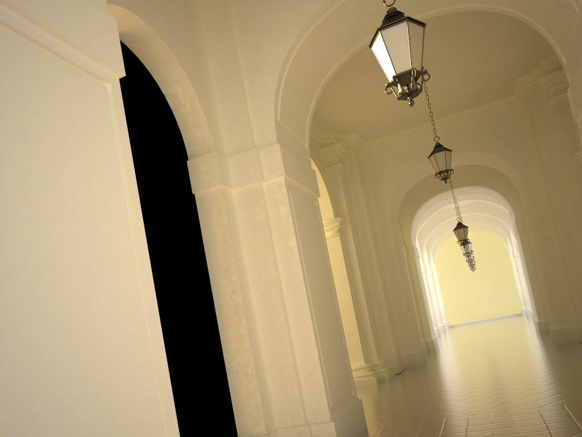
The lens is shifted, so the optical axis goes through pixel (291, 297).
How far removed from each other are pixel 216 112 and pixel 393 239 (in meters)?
8.68

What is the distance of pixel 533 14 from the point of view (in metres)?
6.33

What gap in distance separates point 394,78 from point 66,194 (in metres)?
2.90

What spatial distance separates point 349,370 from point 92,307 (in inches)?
201

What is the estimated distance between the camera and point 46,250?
2.59 meters

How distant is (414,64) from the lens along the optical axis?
4198 millimetres

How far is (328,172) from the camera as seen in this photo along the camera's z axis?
1318 centimetres

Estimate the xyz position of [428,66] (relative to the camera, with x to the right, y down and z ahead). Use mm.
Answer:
(2931, -4910, 10585)

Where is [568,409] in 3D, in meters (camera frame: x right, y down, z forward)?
(3.46, 1.39, 6.21)

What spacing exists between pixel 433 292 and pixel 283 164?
2592cm

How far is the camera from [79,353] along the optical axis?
2658 mm

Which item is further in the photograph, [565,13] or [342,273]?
[342,273]

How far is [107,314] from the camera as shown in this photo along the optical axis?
2912 mm

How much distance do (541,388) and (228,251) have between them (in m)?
5.36

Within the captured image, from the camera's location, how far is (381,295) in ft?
44.1

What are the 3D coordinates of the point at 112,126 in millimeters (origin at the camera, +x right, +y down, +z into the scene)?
(-1190, -1143, 3313)

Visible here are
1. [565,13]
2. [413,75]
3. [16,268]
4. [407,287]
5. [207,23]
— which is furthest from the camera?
[407,287]

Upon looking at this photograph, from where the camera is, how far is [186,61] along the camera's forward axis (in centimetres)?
607

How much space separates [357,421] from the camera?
7056 mm

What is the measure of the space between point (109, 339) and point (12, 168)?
1.03m

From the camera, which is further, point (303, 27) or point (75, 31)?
point (303, 27)

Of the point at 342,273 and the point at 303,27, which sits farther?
the point at 342,273

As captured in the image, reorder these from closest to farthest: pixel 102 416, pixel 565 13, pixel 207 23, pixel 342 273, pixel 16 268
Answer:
pixel 16 268
pixel 102 416
pixel 565 13
pixel 207 23
pixel 342 273
